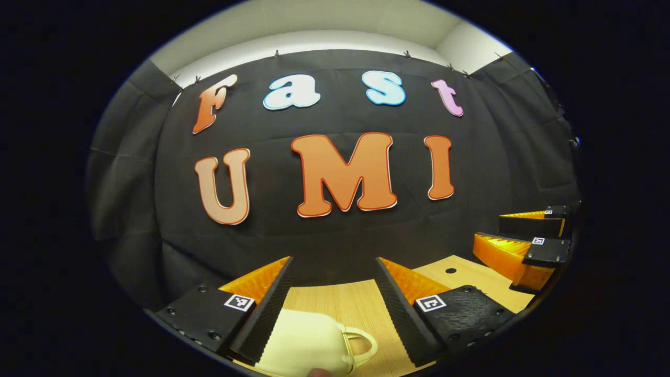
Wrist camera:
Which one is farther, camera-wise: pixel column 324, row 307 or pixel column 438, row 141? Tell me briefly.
Pixel column 438, row 141, it's more distant.
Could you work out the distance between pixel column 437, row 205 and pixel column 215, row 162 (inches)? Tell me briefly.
Around 41.1 inches, point to point.
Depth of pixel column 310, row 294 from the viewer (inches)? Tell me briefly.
That's 26.2 inches.
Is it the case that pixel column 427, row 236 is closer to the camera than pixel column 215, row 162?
No.
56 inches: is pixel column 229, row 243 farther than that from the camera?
No.
